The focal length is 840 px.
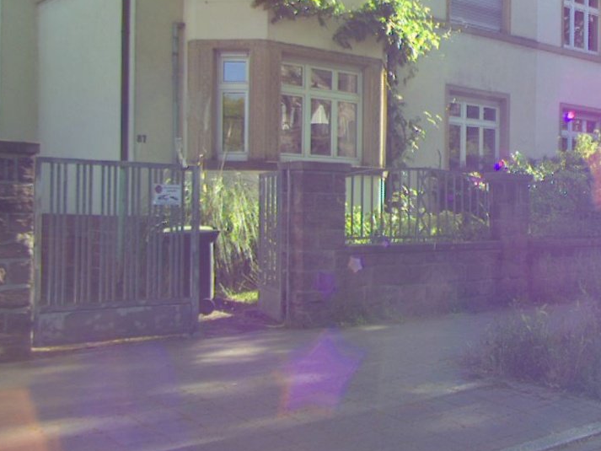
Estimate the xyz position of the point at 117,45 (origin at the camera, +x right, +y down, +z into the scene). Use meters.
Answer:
(-2.90, -2.82, 14.01)

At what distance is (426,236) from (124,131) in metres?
5.20

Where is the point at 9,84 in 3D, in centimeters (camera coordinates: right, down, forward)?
(-544, -257, 1674)

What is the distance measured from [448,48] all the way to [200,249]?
9.01 m

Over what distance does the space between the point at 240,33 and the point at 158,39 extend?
1.34 m

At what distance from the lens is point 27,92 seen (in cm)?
1696

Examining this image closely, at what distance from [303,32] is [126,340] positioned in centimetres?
714

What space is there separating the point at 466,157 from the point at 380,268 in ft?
29.0

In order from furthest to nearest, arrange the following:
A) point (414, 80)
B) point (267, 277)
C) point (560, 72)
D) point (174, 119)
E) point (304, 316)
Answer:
1. point (560, 72)
2. point (414, 80)
3. point (174, 119)
4. point (267, 277)
5. point (304, 316)

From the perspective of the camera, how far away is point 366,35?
1458 centimetres

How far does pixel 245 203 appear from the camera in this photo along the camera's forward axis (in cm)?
1333

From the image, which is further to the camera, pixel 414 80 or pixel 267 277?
pixel 414 80

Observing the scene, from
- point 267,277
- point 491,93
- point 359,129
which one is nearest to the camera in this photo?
point 267,277

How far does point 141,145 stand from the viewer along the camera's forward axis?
13.6 m

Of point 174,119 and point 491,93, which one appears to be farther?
point 491,93

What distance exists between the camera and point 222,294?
11449 millimetres

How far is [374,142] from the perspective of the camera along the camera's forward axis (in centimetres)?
1477

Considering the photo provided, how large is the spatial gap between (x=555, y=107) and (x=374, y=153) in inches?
278

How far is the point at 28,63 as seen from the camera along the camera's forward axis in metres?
16.9

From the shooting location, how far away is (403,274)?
33.3 ft

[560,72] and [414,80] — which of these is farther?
[560,72]

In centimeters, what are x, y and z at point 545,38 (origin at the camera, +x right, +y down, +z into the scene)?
(586, -429, 1932)

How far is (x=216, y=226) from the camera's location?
427 inches
